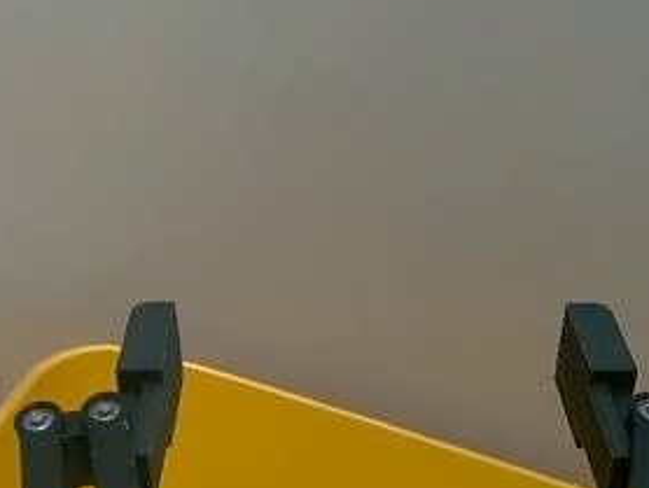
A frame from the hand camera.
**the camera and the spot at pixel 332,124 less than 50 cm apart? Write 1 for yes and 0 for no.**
1

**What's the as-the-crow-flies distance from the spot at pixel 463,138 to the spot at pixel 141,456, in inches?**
About 6.3 in.

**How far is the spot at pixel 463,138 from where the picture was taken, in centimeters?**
Depth: 27.5 cm.

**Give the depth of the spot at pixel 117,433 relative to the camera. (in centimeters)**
The depth is 14.7 cm.

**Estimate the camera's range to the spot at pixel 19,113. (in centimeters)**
29.4 cm.

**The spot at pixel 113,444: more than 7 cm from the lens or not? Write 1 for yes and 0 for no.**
1

